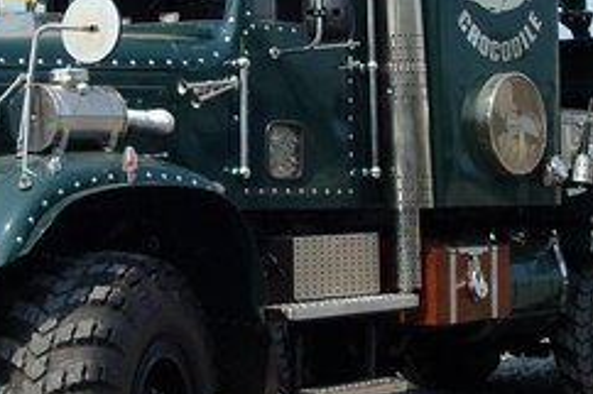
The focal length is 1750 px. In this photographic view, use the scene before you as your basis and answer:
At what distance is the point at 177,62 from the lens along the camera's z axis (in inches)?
292

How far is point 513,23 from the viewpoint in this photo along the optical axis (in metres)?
9.32

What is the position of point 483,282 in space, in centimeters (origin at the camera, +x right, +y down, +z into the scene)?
(94, 43, 892)

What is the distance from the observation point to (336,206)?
825 centimetres

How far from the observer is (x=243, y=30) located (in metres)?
7.75

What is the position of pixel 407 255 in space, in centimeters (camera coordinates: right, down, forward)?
(53, 28, 850)

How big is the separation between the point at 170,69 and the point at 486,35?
232 centimetres

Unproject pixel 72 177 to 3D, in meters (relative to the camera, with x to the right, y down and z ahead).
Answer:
(-0.82, -0.07, 6.33)

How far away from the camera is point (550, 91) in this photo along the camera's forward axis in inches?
382

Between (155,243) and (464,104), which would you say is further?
(464,104)

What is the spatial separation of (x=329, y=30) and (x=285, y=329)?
54.7 inches

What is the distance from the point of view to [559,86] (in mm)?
10079

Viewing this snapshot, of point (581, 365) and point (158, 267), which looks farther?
point (581, 365)

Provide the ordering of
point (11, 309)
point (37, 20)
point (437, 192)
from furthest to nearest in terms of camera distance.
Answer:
point (437, 192) > point (37, 20) > point (11, 309)

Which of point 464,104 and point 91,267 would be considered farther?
point 464,104

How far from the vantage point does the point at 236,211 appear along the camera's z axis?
7125 millimetres

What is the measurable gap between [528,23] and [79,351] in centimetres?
416

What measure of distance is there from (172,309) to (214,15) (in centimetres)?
175

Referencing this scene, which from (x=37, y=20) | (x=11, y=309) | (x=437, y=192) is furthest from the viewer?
(x=437, y=192)

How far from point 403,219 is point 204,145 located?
53.4 inches

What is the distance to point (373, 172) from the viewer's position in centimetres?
843

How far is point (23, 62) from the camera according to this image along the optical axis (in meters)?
6.90

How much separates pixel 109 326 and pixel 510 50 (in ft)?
12.3
